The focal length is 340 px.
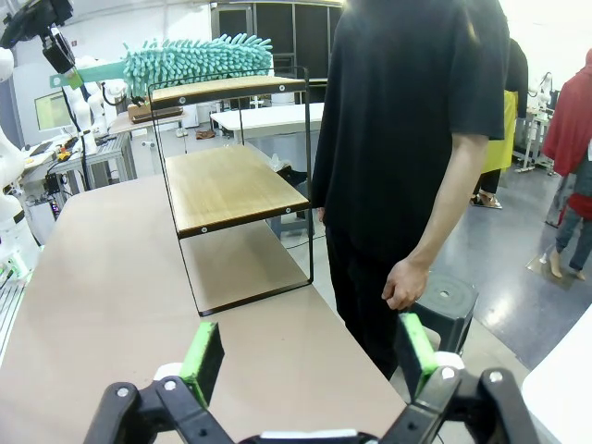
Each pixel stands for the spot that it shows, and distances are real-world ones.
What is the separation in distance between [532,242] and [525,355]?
47.24 inches

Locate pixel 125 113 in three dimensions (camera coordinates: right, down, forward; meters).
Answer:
(-1.624, -1.112, 2.731)

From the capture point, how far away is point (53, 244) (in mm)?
734

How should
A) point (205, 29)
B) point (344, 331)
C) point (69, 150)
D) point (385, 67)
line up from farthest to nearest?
1. point (205, 29)
2. point (69, 150)
3. point (385, 67)
4. point (344, 331)

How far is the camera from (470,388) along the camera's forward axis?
0.285 ft

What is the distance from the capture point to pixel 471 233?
2.289 m

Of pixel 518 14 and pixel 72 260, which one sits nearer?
pixel 72 260

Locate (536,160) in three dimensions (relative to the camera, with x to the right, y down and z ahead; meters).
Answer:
(3.180, -0.935, 3.560)

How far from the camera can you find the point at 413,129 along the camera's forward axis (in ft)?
1.756

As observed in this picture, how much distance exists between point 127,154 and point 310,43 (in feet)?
21.682

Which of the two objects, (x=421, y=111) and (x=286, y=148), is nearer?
(x=421, y=111)

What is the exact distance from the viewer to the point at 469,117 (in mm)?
454

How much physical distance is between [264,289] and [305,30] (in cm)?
845.3

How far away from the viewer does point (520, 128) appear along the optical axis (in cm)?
357.8

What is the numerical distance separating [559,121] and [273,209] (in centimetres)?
201.7

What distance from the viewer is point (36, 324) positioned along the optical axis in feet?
1.575

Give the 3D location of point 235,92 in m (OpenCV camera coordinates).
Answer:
(-0.075, -0.169, 0.380)

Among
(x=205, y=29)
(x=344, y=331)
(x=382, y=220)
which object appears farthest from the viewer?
(x=205, y=29)

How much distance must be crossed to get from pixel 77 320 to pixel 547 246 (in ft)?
9.154

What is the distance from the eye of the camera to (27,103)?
4.343 m

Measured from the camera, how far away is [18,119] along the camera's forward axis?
13.109ft

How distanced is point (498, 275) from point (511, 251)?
0.372m
